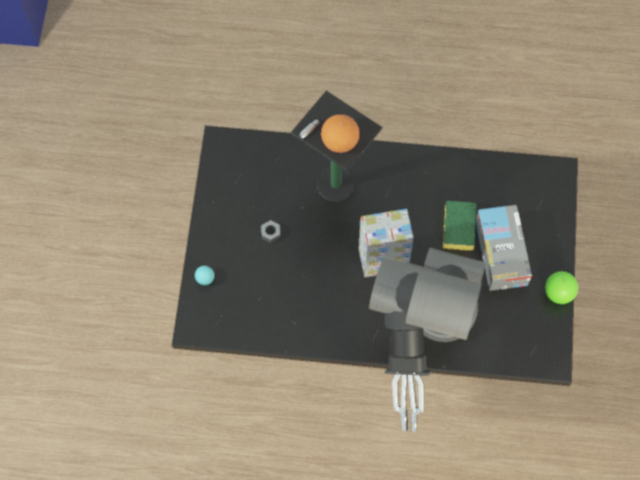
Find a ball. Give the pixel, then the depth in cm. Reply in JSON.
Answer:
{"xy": [204, 275], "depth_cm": 274.3}

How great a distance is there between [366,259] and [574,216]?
1.607 ft

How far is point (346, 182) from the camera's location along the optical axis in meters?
2.857

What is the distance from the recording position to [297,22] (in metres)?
4.044

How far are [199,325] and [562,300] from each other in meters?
0.764

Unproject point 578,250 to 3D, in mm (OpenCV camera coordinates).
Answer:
(746, 30, 3746)

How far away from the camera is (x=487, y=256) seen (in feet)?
8.981

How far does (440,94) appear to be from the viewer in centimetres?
394.4

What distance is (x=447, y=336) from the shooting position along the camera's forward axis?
2693 mm

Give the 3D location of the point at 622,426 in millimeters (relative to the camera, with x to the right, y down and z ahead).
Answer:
(826, 509, 3548)

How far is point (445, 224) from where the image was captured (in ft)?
9.166

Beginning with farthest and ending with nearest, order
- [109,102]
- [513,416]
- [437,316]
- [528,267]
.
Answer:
1. [109,102]
2. [513,416]
3. [528,267]
4. [437,316]

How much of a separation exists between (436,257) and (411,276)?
0.392 ft

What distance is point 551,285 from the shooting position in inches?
106.88

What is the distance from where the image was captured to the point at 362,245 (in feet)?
8.895

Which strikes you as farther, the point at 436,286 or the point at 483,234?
the point at 483,234

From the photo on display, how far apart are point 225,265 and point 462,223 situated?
51.8 centimetres

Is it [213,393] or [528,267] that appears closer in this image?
[528,267]

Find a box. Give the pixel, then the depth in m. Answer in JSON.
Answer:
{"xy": [503, 247], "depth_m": 2.737}
